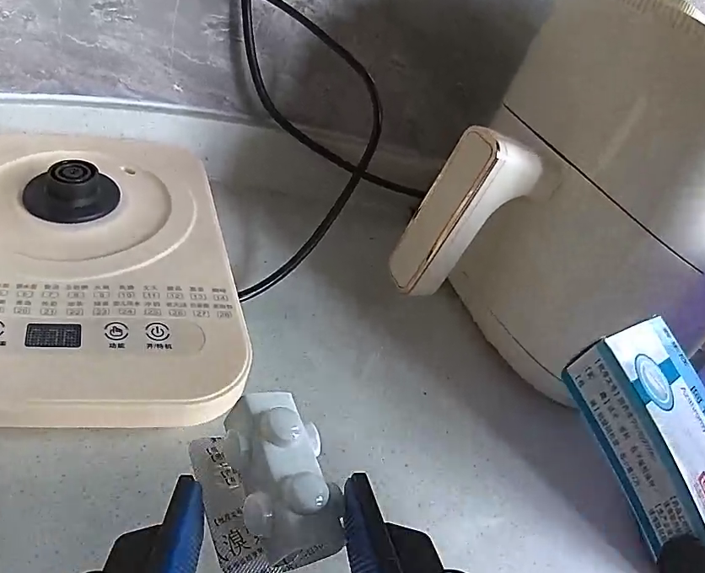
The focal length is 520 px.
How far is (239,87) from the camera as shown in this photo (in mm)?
353

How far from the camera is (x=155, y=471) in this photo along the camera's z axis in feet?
0.62

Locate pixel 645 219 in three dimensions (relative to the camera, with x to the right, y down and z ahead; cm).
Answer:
(16.1, -4.1, 25.1)

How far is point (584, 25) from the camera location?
270 mm

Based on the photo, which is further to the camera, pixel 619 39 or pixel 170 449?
pixel 619 39

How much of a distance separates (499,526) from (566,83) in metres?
0.26

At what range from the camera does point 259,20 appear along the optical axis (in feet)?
1.06

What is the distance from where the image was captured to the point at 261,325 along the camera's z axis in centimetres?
27.8

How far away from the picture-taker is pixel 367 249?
38.2 cm

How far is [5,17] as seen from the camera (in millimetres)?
251

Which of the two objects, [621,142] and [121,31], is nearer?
[621,142]

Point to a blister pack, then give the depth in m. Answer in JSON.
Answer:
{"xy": [270, 503], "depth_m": 0.104}

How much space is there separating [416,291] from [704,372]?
0.20 metres

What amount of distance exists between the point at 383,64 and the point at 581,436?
303 millimetres

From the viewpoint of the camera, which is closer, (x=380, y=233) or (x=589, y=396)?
(x=589, y=396)

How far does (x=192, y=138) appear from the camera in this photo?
352 millimetres

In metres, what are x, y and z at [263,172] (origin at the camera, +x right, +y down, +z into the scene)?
(-0.065, -0.088, 0.386)

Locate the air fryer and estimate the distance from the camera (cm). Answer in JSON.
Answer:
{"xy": [632, 173], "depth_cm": 25.2}

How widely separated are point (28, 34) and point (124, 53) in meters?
0.07
